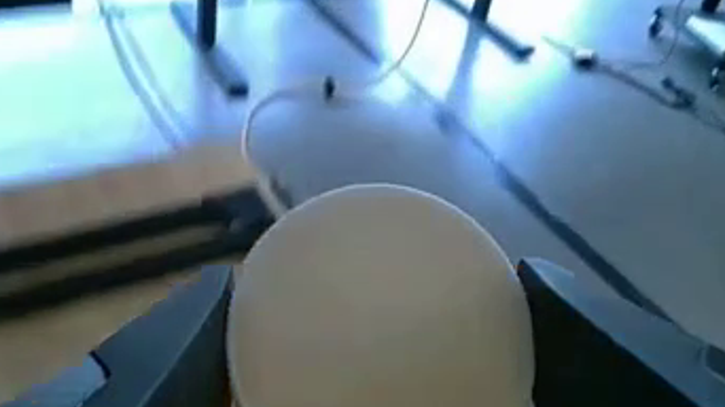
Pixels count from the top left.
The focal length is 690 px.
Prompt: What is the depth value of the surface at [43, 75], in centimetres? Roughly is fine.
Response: 239 cm

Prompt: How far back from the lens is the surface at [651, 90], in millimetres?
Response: 3043 mm

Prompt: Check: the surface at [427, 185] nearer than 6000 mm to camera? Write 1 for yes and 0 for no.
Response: 1

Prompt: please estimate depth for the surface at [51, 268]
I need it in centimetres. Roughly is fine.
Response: 62 cm

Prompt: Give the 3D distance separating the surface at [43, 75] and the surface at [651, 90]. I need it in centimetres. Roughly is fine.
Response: 250 cm

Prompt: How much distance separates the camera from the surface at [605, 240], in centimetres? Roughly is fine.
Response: 220 cm

